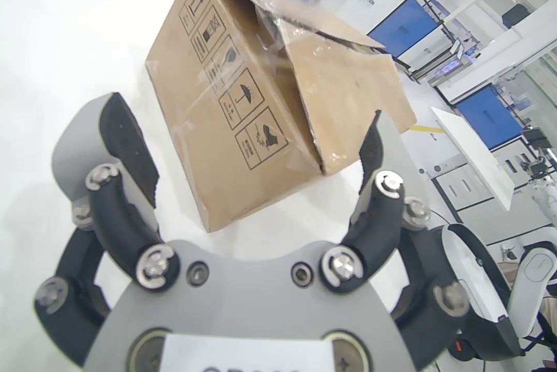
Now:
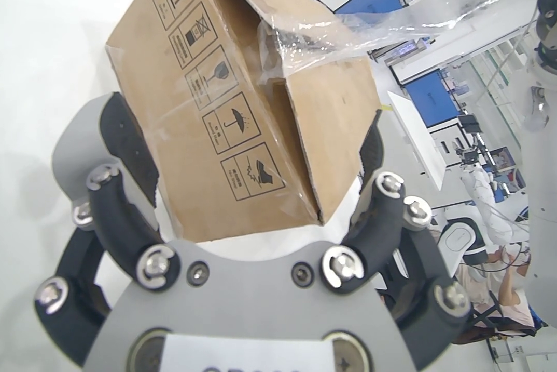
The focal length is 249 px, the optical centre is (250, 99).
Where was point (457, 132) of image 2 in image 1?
[522, 148]
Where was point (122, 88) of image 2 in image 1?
[157, 93]
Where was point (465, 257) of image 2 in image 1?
[549, 288]
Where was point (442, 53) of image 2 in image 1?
[491, 66]
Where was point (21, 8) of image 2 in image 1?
[80, 36]
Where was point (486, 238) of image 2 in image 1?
out of view
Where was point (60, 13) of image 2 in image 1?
[109, 40]
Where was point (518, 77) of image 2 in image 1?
out of view
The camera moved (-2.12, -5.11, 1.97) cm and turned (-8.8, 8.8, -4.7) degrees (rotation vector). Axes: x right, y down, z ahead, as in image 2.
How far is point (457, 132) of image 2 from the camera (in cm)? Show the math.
In image 1: (522, 148)
Lens distortion: too large to triangulate
Depth by eye ≈ 238.4 cm
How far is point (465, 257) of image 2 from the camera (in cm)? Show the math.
In image 1: (549, 288)
Lens distortion: too large to triangulate
Depth by eye ≈ 140.8 cm
